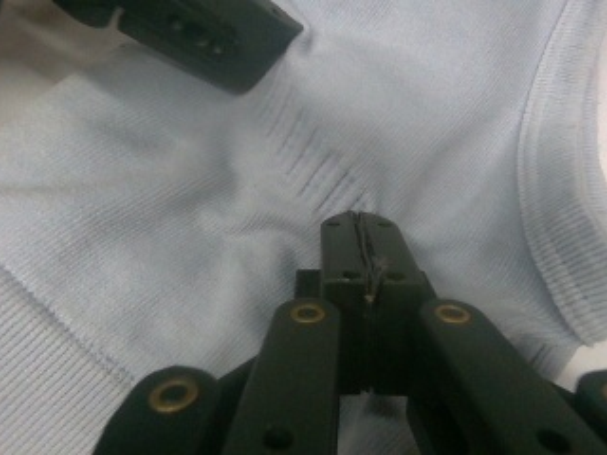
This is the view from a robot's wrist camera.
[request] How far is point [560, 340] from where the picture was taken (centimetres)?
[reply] I'd estimate 9.4 centimetres.
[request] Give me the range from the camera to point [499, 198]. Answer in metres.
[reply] Its depth is about 0.109 metres.
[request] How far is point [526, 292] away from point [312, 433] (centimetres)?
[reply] Somewhere around 7.6 centimetres.
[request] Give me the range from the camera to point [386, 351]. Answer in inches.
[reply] Roughly 3.0 inches from the viewpoint.
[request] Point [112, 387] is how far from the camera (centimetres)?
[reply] Roughly 9.4 centimetres from the viewpoint.
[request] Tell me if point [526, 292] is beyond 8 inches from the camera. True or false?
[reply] false
